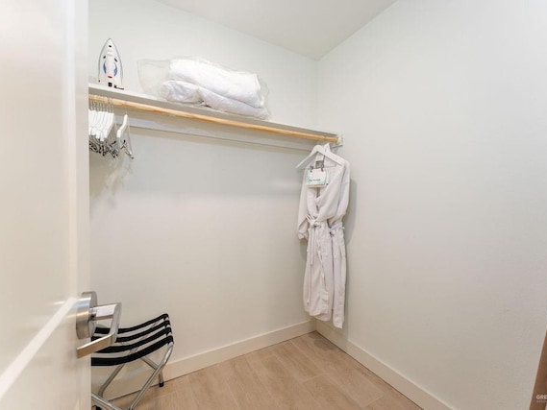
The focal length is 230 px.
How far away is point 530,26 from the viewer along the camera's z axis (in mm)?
905

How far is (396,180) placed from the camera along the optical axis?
1.40 m

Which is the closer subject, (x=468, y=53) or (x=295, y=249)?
(x=468, y=53)

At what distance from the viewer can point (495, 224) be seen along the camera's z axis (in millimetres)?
1001

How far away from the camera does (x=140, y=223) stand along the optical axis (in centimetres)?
141

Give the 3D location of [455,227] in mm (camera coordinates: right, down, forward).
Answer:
(919, 112, 1136)

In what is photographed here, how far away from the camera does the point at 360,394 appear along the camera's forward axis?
4.45 feet

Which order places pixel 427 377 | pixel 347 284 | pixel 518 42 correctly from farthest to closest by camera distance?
1. pixel 347 284
2. pixel 427 377
3. pixel 518 42

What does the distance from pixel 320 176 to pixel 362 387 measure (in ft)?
4.47

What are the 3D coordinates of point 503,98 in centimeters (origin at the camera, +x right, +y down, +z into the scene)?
(101, -47, 97)

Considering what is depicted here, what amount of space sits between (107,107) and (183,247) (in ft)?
2.84

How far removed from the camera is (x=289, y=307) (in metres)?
1.91

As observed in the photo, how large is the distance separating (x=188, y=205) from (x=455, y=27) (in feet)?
5.77

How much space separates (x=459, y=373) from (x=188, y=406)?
1421 mm

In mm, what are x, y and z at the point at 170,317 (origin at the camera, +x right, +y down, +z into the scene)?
(-649, 715, 1511)

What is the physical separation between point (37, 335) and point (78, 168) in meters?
0.32

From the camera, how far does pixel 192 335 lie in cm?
157

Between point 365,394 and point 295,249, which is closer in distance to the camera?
point 365,394

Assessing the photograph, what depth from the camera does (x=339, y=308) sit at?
64.2 inches

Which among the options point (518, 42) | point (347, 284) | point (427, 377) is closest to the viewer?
point (518, 42)

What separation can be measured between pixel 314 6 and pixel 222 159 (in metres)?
1.11

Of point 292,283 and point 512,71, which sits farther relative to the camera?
point 292,283

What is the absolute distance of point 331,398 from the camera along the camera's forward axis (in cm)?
133
